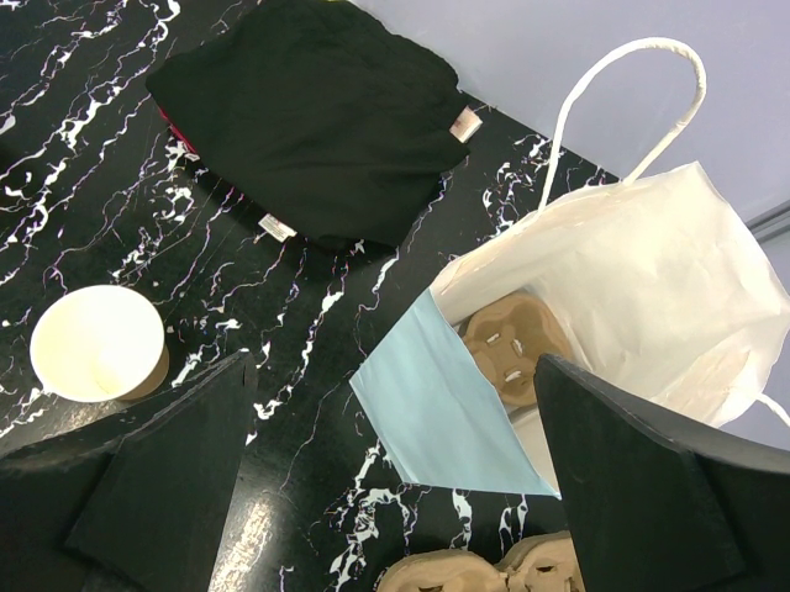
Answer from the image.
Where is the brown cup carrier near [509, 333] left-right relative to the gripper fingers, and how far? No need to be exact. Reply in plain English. Measured left/right from the fingertips, the brown cup carrier near [509, 333] sits 0.12 metres to the right.
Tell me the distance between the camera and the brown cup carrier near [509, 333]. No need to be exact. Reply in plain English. The estimated depth of the brown cup carrier near [509, 333] from the camera is 0.53 metres.
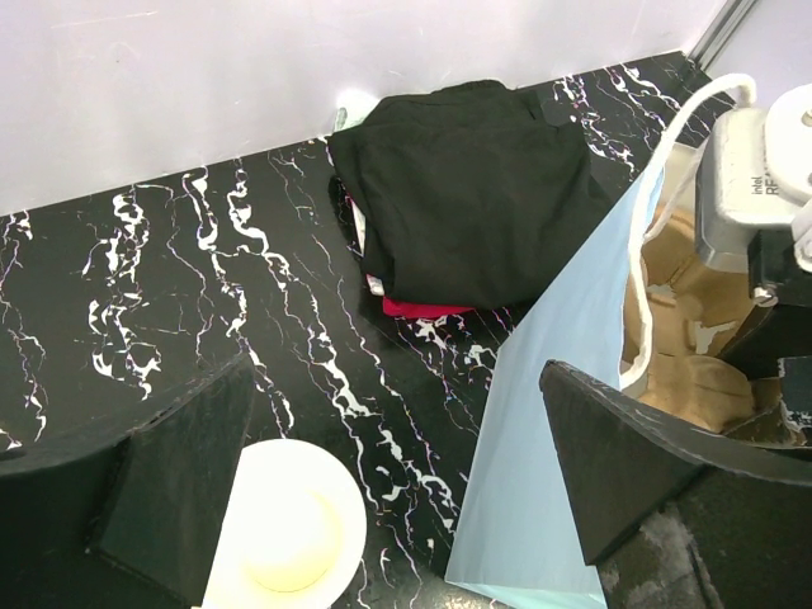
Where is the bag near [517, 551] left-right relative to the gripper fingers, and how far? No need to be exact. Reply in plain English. Measured left/right from the fingertips, the bag sits 0.06 metres to the right.
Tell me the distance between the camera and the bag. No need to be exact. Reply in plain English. The estimated depth of the bag from the camera is 0.25 metres.
